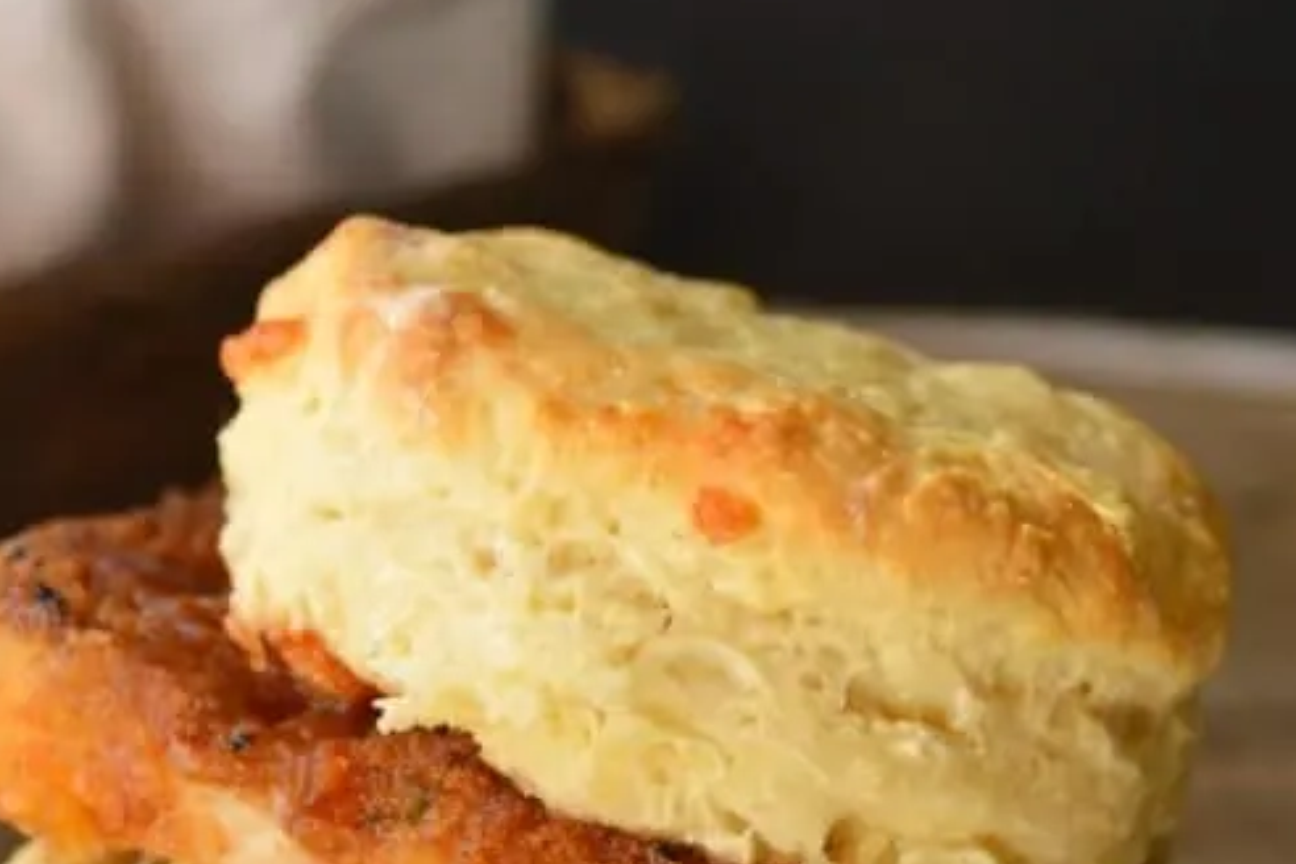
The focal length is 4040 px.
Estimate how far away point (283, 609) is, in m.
0.287
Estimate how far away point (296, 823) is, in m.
0.279
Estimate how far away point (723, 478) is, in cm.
27.0
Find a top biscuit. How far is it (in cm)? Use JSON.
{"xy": [728, 567], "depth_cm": 27.0}
